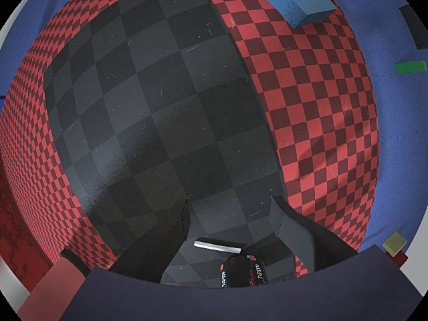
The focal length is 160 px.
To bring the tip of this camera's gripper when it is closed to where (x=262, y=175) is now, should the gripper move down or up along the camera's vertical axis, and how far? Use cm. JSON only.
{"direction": "up", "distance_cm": 2.5}

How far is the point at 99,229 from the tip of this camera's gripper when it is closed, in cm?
18.0

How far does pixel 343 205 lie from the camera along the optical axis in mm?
136

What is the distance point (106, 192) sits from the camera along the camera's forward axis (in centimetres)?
13.9

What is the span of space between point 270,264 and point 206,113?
190 millimetres

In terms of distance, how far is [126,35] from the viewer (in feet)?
0.319

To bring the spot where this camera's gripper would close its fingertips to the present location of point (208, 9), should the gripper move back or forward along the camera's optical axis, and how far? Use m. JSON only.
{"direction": "back", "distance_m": 0.021}

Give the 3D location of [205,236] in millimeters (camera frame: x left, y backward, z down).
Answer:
(9, -147, 78)

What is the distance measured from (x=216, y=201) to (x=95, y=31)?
22.8 centimetres

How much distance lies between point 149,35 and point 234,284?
24.2 cm

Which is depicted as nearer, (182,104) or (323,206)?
(182,104)

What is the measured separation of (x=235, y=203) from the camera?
0.136m

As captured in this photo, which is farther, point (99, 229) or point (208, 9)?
point (99, 229)

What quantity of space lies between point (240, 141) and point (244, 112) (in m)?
0.023

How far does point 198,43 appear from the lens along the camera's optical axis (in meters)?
0.102

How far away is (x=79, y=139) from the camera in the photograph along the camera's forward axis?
0.409 ft

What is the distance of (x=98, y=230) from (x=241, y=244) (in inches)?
7.37

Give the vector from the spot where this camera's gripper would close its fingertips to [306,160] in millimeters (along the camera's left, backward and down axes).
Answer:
(-72, -12, -38)

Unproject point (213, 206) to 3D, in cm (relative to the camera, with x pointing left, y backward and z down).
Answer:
(0.0, -13.7, 4.2)

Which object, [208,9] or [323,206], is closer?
[208,9]

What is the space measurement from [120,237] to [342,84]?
0.306 m

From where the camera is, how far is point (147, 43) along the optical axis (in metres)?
0.101

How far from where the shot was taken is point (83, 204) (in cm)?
14.6

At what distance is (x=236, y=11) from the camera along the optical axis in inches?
3.61

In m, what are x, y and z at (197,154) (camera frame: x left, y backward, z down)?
(0.014, -0.125, -0.005)
